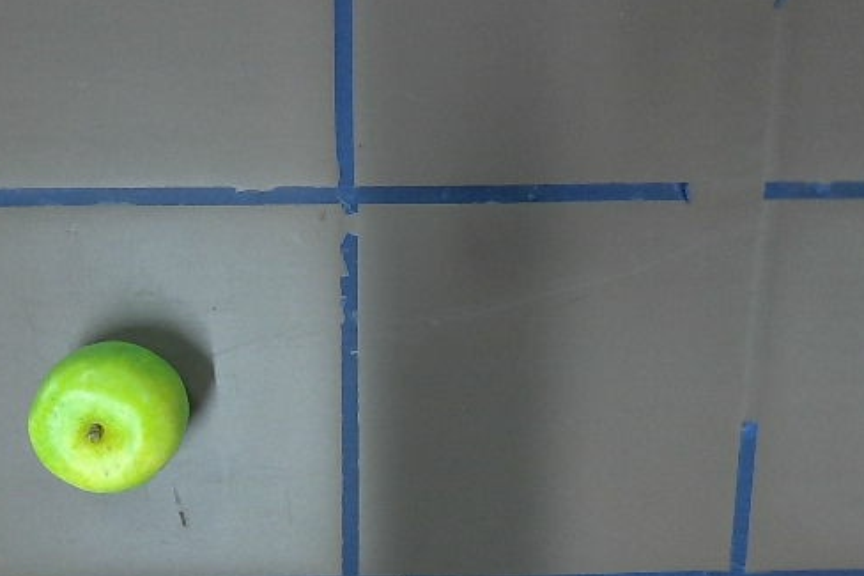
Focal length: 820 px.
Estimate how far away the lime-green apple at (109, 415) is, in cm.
42.6
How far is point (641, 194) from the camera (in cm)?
46.3
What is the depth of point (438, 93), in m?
0.451
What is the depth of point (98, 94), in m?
0.449
